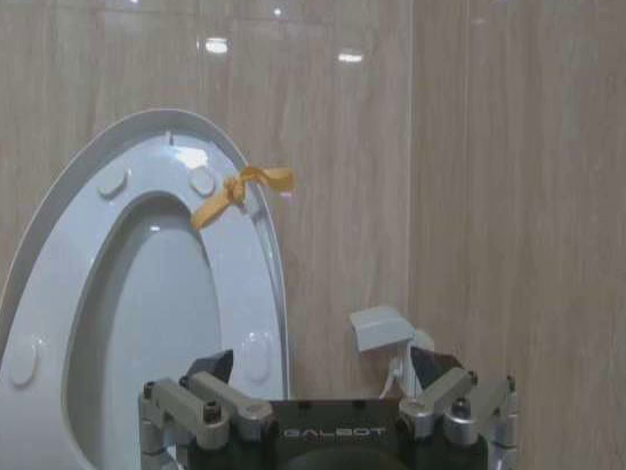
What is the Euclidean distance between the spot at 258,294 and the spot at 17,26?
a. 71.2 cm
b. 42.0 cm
a

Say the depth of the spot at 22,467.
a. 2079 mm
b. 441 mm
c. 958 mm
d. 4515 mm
b

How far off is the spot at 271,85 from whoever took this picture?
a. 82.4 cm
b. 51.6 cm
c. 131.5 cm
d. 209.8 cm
a

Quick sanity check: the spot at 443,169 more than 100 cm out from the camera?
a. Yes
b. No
b

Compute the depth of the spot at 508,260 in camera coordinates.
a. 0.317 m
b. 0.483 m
b

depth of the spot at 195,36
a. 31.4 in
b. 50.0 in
a

